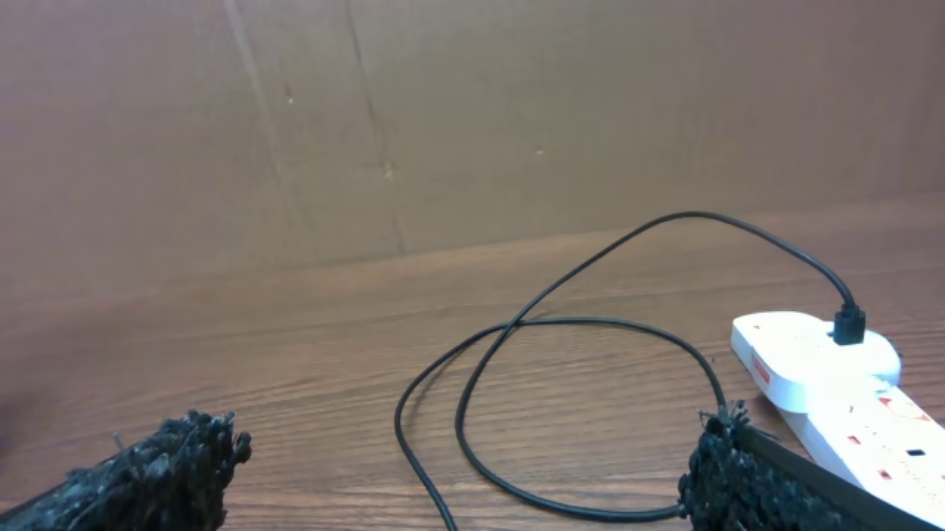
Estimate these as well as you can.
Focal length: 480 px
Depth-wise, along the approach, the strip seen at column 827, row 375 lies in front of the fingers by 6 in.
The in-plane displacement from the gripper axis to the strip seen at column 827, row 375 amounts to 8 in to the right and 4 in down.
